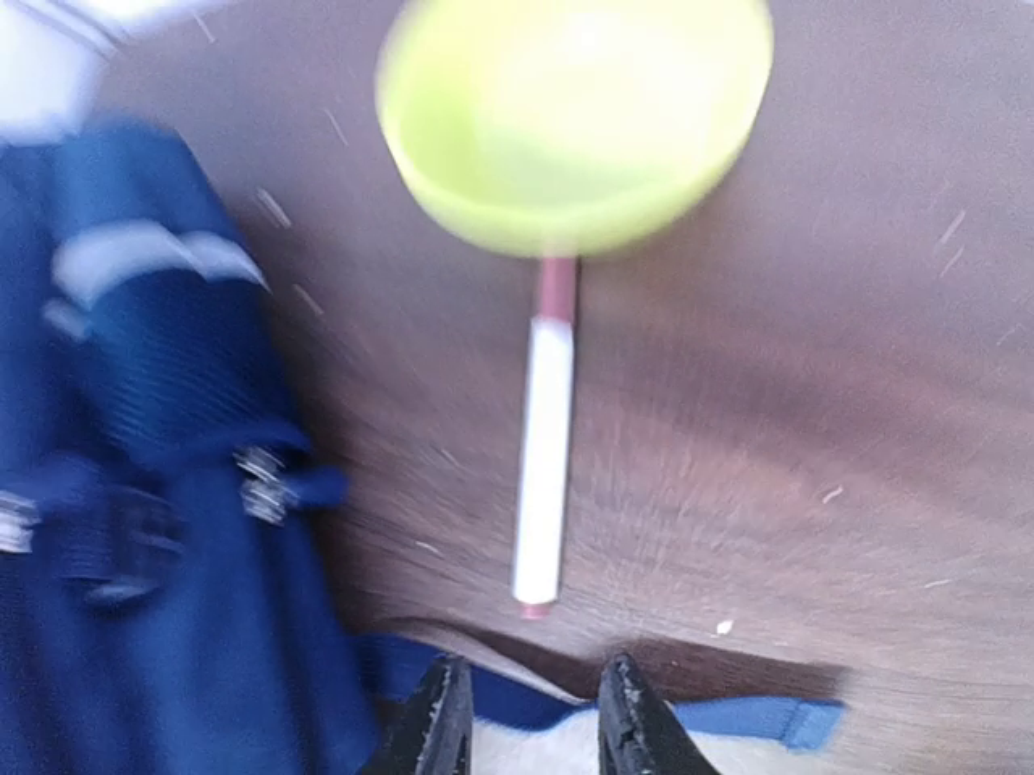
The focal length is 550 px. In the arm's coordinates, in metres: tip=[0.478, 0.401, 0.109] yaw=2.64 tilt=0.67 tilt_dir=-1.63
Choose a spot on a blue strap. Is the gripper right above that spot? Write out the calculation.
Blue strap: pixel (393, 661)
Where the gripper would land: (615, 592)
Error right in the image ≈ -0.078 m
Error up in the image ≈ -0.028 m
Image right, in the arm's axes = (cos(yaw), sin(yaw)) = (cos(2.64), sin(2.64)) = (-0.877, 0.481)
Image up, in the arm's axes = (-sin(yaw), cos(yaw)) = (-0.481, -0.877)
Move = error right · image right + error up · image up = -0.078 · (-0.877, 0.481) + (-0.028) · (-0.481, -0.877) = (0.082, -0.013) m
New position = tip + move = (0.478, 0.401) + (0.082, -0.013) = (0.560, 0.388) m
Distance to move = √(0.082² + (-0.013)²) = 0.083 m
Lined up (within 0.02 m)? 0.083 ≥ 0.02, so no
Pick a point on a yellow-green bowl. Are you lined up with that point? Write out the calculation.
Yellow-green bowl: pixel (551, 125)
Where the gripper would land: (615, 592)
Error right in the image ≈ -0.011 m
Error up in the image ≈ 0.162 m
Image right, in the arm's axes = (cos(yaw), sin(yaw)) = (cos(2.64), sin(2.64)) = (-0.877, 0.481)
Image up, in the arm's axes = (-sin(yaw), cos(yaw)) = (-0.481, -0.877)
Move = error right · image right + error up · image up = -0.011 · (-0.877, 0.481) + 0.162 · (-0.481, -0.877) = (-0.068, -0.147) m
New position = tip + move = (0.478, 0.401) + (-0.068, -0.147) = (0.410, 0.254) m
Distance to move = √((-0.068)² + (-0.147)²) = 0.162 m
Lined up (within 0.02 m)? 0.162 ≥ 0.02, so no
